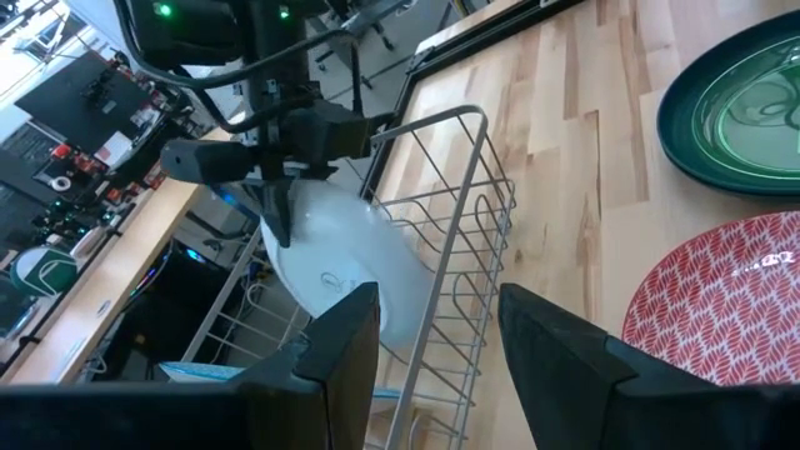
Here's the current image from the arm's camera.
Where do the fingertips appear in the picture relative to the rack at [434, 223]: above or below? below
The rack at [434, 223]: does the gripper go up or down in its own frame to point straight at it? down
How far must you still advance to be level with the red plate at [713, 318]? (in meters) approx. 0.154 m
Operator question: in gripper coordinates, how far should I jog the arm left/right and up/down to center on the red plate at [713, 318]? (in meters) 0.212 m to the right; 0.104 m down
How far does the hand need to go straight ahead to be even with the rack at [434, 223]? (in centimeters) approx. 40.6 cm
